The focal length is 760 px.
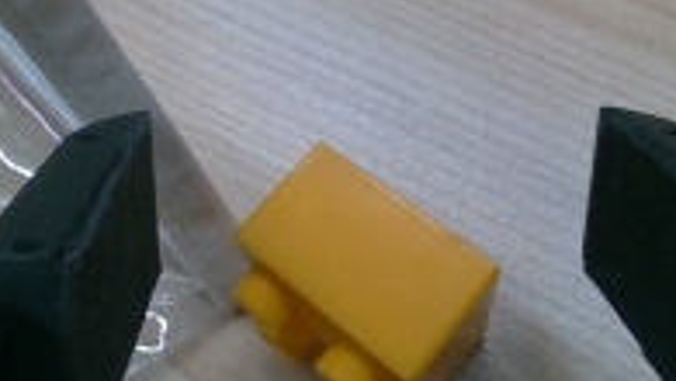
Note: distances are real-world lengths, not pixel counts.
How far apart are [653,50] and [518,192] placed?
0.042 m

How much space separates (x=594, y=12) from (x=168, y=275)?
3.89 inches

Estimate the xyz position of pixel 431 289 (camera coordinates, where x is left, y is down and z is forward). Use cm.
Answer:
(-1.2, 1.2, 9.8)

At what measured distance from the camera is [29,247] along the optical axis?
0.065m

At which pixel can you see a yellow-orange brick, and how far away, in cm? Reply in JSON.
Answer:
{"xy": [365, 282], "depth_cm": 9.9}

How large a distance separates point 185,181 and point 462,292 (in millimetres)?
43

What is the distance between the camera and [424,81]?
149 millimetres

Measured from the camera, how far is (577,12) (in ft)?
0.503

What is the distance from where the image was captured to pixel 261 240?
0.102 meters

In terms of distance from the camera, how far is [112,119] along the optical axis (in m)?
0.086

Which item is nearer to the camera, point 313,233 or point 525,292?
point 313,233

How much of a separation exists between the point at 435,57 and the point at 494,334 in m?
0.056

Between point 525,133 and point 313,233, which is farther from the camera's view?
point 525,133

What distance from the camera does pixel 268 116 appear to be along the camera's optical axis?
15.0 cm

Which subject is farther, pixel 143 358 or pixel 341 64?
pixel 341 64

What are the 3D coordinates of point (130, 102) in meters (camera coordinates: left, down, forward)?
(0.024, -0.010, 0.084)

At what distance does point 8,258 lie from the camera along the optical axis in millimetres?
63

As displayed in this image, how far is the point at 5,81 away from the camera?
15.8 cm
